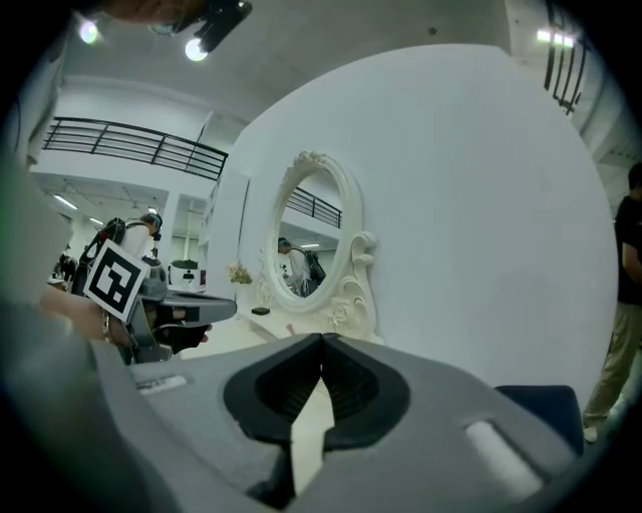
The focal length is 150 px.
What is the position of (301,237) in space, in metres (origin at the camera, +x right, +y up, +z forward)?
(-0.097, 0.086, 0.700)

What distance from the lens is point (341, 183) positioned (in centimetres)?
48.4

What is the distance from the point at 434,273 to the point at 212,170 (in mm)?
4254

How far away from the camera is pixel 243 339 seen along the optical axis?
569mm

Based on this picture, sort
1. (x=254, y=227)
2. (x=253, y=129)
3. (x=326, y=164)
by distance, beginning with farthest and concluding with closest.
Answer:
(x=253, y=129) > (x=254, y=227) > (x=326, y=164)

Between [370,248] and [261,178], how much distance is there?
109.2 centimetres

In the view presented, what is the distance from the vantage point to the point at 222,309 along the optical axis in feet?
0.587

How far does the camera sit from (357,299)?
0.418m

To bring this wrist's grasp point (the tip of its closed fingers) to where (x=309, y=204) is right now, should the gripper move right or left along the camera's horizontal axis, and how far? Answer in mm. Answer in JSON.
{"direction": "left", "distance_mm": 52}

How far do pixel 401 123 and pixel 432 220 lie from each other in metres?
0.382

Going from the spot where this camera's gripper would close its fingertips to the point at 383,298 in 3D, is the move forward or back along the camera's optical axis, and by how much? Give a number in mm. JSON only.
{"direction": "forward", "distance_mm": 297}

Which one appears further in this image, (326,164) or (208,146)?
(208,146)

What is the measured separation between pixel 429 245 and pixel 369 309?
0.755ft

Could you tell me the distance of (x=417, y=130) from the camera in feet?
1.182

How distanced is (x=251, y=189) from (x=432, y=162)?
132.9 cm

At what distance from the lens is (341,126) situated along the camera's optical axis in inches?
23.04

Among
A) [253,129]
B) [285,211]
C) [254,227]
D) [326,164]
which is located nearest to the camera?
[326,164]

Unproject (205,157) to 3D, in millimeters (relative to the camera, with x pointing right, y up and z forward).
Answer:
(-2755, 2329, 2666)

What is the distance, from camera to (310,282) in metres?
0.605

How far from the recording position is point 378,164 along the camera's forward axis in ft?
1.484

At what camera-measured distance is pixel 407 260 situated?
374mm

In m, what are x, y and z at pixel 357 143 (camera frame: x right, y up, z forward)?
(0.142, 0.451, 0.516)

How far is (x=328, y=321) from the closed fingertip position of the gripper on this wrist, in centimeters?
40.5

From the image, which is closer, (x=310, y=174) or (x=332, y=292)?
(x=332, y=292)

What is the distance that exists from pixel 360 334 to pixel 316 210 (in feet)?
1.671

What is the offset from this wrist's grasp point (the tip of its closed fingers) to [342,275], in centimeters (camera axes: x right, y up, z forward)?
(6.9, -0.4, 34.6)

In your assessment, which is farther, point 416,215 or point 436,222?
point 416,215
